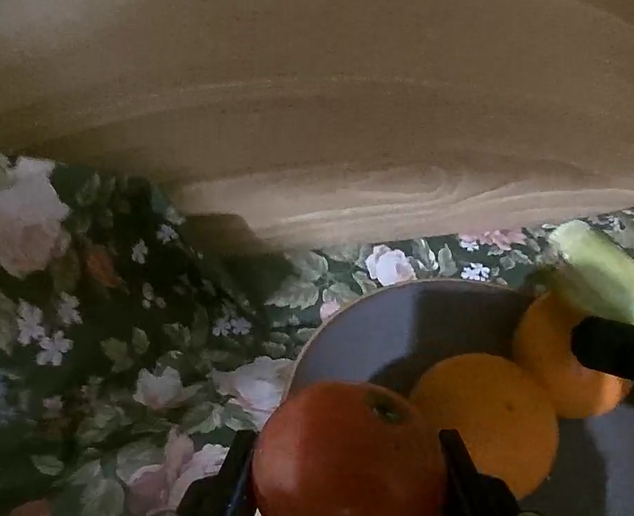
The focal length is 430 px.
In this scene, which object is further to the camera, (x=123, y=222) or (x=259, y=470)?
(x=123, y=222)

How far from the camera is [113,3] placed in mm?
157

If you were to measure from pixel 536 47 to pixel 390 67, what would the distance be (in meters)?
0.108

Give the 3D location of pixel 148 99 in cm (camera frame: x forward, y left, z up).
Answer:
(19.3, 8.4, 8.2)

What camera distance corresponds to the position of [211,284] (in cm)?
22.1

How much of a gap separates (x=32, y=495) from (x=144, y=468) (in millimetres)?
57

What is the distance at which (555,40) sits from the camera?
0.759ft

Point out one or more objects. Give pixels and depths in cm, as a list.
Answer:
- dark round plate [419, 315]: 22.1 cm
- dark floral cloth [1, 335]: 12.2 cm
- red-orange round fruit [349, 475]: 7.9 cm

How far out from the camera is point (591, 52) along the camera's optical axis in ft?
0.792

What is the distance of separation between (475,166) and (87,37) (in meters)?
0.252

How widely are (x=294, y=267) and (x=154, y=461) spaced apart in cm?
13.3

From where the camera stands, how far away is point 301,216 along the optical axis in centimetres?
26.3

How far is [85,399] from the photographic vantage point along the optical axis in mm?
163

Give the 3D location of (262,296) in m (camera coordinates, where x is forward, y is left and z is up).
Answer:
(0.236, 0.030, -0.021)

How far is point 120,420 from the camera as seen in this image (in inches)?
6.79

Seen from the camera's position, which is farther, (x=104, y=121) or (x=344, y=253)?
(x=344, y=253)

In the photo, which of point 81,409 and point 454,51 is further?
point 454,51

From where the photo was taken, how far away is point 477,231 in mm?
311
